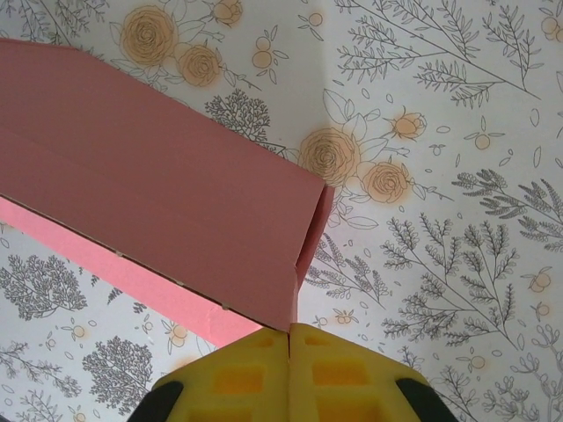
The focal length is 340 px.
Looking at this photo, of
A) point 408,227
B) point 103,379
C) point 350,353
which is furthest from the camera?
point 103,379

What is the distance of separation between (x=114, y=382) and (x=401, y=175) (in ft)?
0.867

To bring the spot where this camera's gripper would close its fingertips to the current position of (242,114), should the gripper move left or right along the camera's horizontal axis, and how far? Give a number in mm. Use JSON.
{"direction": "left", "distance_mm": 29}

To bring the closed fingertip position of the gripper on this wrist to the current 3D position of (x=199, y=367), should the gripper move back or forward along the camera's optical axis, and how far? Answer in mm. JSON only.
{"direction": "back", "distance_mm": 25}

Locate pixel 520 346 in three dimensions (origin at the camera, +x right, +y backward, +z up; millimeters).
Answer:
(159, -229, -92)

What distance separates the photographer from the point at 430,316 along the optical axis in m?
0.233

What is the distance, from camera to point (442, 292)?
0.230 meters

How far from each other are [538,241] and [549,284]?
0.030 m

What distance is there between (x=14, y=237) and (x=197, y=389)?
0.898ft

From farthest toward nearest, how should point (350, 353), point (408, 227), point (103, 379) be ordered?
point (103, 379), point (408, 227), point (350, 353)

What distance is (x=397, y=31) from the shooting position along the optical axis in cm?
21.5

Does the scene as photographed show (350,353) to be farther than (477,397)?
No

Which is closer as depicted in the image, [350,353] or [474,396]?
[350,353]

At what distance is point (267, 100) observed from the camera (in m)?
0.228

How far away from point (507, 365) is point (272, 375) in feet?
0.778

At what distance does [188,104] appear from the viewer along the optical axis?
23.4 cm

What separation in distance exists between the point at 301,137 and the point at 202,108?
0.230 ft

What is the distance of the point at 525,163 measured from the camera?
216 millimetres

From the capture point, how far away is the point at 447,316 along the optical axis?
232 millimetres

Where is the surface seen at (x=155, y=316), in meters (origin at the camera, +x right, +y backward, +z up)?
(-0.096, -0.255, -0.079)

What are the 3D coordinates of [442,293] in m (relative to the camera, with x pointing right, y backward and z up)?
(0.107, -0.230, -0.056)

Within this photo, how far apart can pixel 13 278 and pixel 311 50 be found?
27.9cm

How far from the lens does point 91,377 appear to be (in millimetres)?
266

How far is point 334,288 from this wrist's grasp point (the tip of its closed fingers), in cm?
15.0

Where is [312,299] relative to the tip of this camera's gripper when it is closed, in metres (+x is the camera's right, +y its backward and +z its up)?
(0.019, -0.146, -0.026)

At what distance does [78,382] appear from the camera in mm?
268

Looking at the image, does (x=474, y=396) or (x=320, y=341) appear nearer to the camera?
(x=320, y=341)
